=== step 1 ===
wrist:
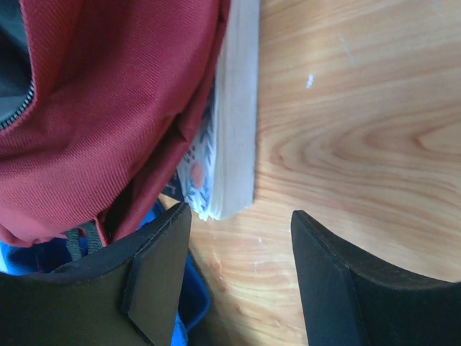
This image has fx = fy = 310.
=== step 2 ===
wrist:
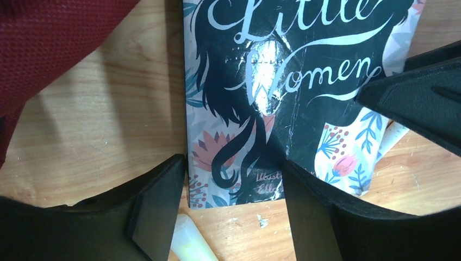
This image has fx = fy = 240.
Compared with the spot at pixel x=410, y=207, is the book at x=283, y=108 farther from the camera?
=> No.
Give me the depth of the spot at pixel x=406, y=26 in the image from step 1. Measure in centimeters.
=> 12.2 cm.
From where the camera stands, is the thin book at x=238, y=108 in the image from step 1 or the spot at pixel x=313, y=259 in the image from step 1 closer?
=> The spot at pixel x=313, y=259 in the image from step 1.
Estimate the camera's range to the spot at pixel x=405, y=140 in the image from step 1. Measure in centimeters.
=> 13.2 cm.
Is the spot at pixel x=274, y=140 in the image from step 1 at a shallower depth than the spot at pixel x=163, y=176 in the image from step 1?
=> No.
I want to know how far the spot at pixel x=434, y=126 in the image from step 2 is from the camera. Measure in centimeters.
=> 12.5 cm.
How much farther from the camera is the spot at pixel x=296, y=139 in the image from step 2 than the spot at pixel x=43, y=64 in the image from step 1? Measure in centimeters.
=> 4.4 cm.
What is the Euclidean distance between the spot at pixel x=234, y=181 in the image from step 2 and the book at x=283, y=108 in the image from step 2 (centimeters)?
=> 5.3 cm.
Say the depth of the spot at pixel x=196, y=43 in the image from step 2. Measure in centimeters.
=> 11.2 cm.
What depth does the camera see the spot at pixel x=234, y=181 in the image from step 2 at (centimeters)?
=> 14.7 cm.
